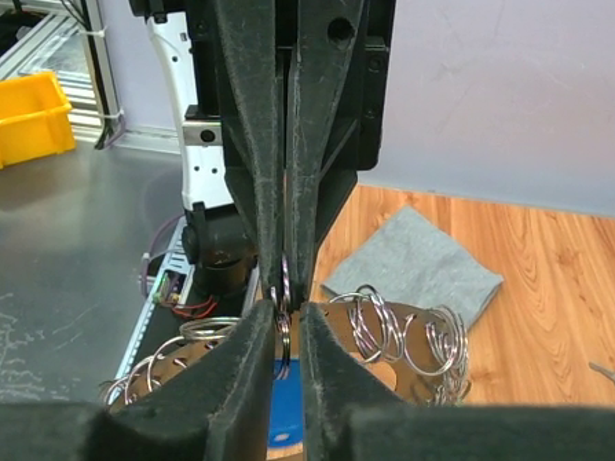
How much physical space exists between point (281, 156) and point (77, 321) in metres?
0.559

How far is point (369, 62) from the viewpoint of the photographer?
0.188 metres

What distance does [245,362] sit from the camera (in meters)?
0.098

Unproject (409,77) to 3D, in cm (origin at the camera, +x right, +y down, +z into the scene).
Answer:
(15.0, -22.4, 79.1)

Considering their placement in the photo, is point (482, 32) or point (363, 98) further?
point (482, 32)

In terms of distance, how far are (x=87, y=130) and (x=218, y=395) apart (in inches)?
35.82

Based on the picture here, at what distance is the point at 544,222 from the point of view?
2.723 ft

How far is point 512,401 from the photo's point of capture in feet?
1.982

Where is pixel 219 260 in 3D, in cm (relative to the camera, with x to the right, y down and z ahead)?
(-9.7, 3.3, 59.0)

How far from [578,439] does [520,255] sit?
80.0cm

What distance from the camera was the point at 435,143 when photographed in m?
0.861

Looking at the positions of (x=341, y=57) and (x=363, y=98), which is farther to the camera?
(x=363, y=98)

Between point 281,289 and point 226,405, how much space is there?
0.076 m

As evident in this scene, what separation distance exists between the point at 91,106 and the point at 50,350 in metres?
0.499

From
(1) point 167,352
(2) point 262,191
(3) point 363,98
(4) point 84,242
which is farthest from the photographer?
(4) point 84,242

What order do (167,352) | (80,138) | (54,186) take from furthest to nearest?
(80,138) → (54,186) → (167,352)

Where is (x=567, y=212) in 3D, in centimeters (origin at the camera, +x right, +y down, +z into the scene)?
(41.6, -2.9, 85.2)

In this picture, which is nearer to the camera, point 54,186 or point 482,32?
point 482,32

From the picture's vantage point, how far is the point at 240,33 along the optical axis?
15.6cm

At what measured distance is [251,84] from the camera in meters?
0.157

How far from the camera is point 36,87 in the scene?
2.816ft

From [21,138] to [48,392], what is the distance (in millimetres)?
410

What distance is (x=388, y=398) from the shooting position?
0.081 m
